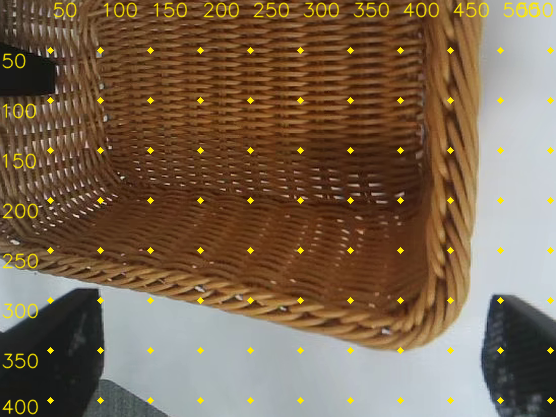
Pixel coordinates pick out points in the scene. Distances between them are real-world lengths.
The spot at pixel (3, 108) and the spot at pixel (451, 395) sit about 313 mm from each other.
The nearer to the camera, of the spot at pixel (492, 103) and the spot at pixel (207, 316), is the spot at pixel (492, 103).
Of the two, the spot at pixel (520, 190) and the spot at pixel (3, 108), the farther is the spot at pixel (3, 108).
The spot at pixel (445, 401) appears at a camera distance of 302 mm.
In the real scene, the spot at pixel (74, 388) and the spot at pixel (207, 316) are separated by 293 mm, point to point.
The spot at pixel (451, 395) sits 299 mm from the camera.
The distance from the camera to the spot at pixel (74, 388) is 109 mm.
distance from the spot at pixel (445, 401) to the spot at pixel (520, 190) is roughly 130 mm
